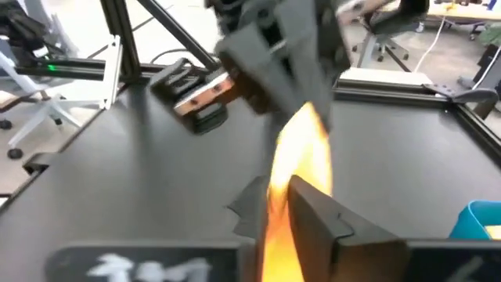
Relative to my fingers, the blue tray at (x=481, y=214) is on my right.
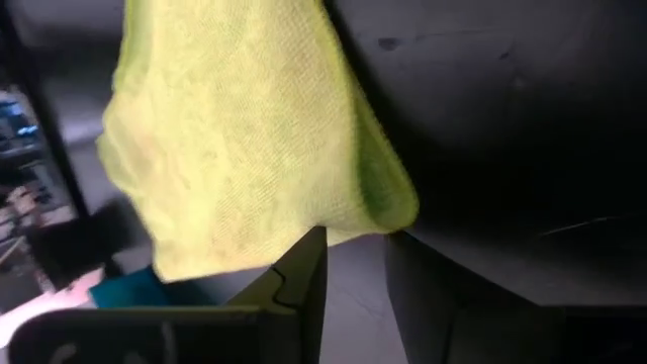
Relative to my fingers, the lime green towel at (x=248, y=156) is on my left.
